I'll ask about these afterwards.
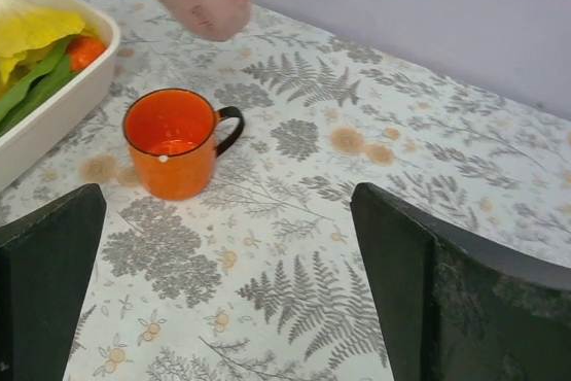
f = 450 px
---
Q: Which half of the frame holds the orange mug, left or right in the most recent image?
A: left
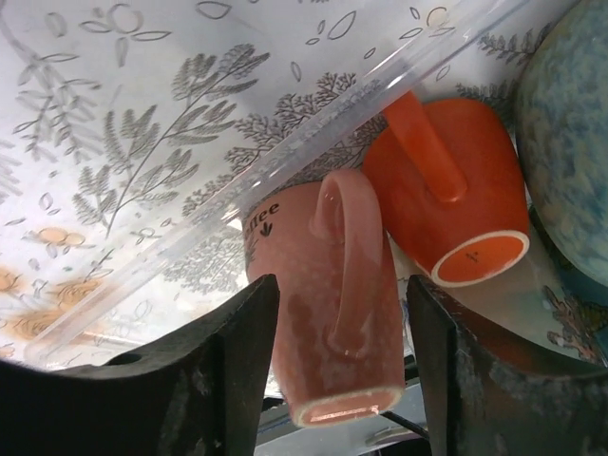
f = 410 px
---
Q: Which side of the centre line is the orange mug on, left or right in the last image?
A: right
